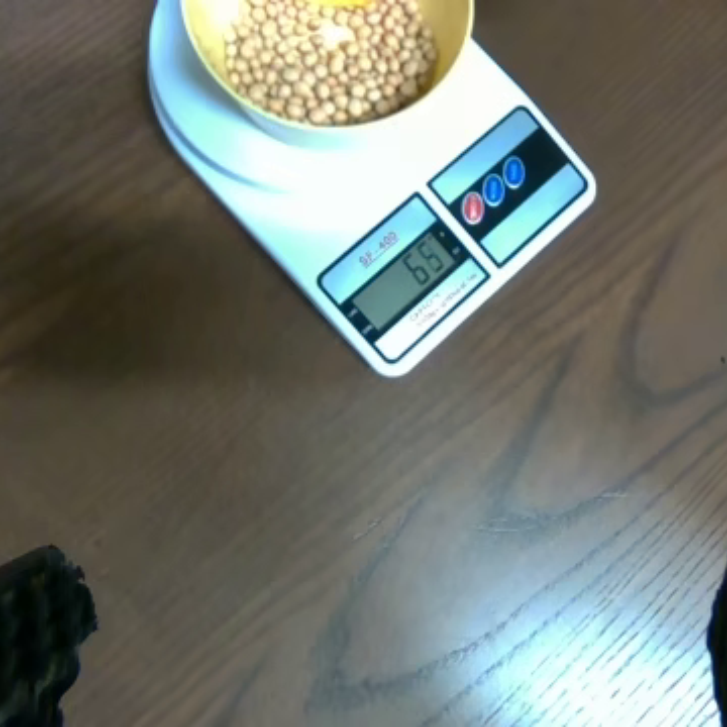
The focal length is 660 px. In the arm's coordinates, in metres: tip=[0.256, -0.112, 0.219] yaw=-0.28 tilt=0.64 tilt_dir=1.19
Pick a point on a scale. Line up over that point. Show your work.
Scale: pixel (402, 223)
Where the gripper would land: (363, 518)
Gap right in the image ≈ 0.015 m
Gap up in the image ≈ 0.142 m
Image right, in the arm's axes = (cos(yaw), sin(yaw)) = (cos(-0.28), sin(-0.28)) = (0.961, -0.276)
Image up, in the arm's axes = (-sin(yaw), cos(yaw)) = (0.276, 0.961)
Move = gap right * image right + gap up * image up = 0.015 * (0.961, -0.276) + 0.142 * (0.276, 0.961) = (0.054, 0.132) m
New position = tip + move = (0.256, -0.112) + (0.054, 0.132) = (0.310, 0.020) m
Length of the move = sqrt(0.054^2 + 0.132^2) = 0.143 m
Lined up already (within 0.02 m)? 0.143 >= 0.02, so no
